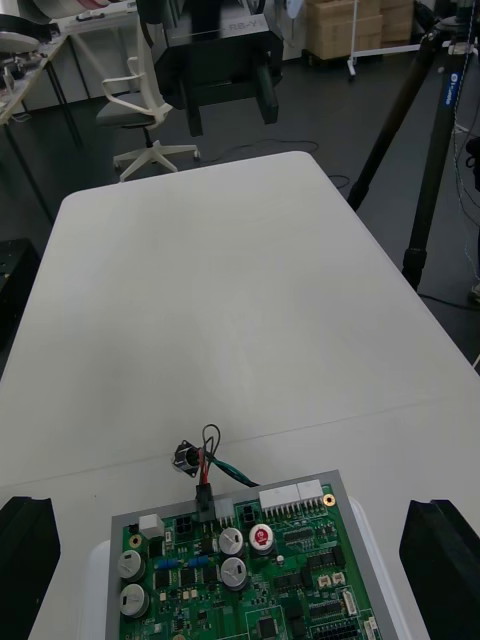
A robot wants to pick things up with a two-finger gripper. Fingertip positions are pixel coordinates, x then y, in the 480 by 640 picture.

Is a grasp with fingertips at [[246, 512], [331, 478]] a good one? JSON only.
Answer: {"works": false, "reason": "blocked"}

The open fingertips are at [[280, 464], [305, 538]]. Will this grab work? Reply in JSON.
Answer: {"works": true}

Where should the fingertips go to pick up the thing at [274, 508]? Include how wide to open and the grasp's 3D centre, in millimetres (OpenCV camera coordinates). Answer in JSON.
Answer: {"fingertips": [[283, 473], [300, 527]], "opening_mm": 44, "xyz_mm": [45, 140, 308]}

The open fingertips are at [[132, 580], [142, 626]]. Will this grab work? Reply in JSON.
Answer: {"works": false, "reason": "blocked"}

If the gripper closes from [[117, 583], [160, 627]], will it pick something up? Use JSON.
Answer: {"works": false, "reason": "blocked"}

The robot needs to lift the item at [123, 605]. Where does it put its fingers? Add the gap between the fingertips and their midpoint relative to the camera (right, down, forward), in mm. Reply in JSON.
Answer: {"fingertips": [[105, 600], [169, 605]], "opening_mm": 47, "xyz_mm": [-68, 196, 271]}

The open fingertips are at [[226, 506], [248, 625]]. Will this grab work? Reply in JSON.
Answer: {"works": true}

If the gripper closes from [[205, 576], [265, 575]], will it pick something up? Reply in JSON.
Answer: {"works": true}

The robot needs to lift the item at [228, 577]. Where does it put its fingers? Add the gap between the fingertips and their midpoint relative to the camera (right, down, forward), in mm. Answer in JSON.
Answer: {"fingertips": [[224, 516], [246, 611]], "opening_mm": 64, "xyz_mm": [0, 173, 281]}

